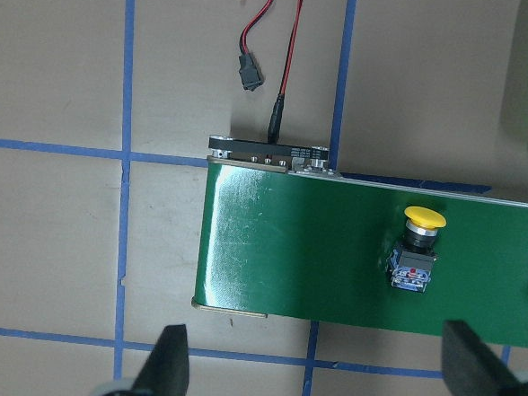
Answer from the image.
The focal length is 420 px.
Operator: side-to-side offset of the yellow button located at (425, 218) from fingertips
Robot: Right by 12.2cm
Operator: By how much should the gripper move forward to bring its tips level with the yellow button located at (425, 218)?
Robot: 23.1cm
